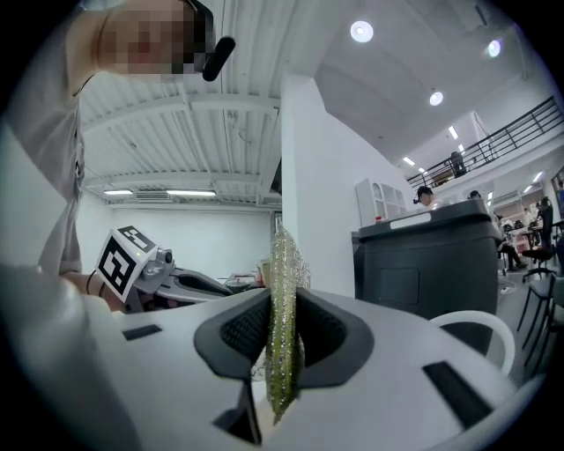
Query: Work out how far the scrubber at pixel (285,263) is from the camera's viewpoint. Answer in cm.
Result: 7.9
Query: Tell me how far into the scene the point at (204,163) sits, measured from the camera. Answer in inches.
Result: 87.5
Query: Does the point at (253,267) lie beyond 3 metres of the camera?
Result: yes
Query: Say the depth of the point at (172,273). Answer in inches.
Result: 6.5
